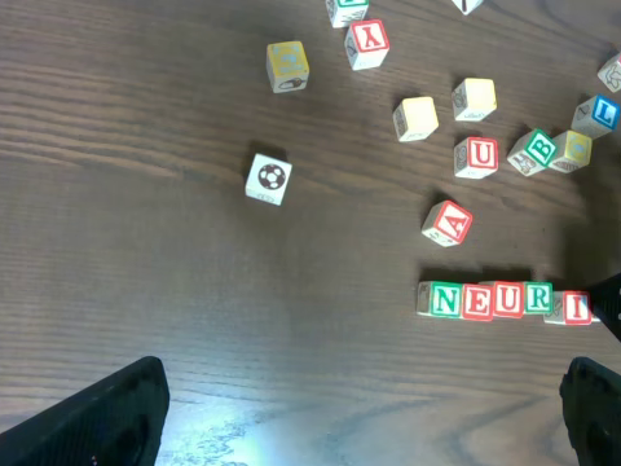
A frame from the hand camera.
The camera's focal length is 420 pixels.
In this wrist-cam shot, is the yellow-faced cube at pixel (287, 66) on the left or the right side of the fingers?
left
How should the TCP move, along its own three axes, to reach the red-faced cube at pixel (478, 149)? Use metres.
0.108 metres to the right, 0.028 metres down, 0.312 metres forward
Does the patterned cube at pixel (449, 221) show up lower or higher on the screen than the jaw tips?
higher
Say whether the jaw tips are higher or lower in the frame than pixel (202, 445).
higher
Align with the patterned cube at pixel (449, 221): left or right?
right
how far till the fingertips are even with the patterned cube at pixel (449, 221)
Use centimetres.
26.6 centimetres
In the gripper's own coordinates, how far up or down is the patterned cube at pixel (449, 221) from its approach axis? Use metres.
0.081 metres down
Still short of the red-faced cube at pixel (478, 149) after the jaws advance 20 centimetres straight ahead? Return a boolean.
true
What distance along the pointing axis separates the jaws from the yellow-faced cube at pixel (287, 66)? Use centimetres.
31.0 centimetres
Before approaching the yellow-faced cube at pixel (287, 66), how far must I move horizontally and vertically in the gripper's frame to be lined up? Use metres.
0.062 metres to the left, 0.043 metres up
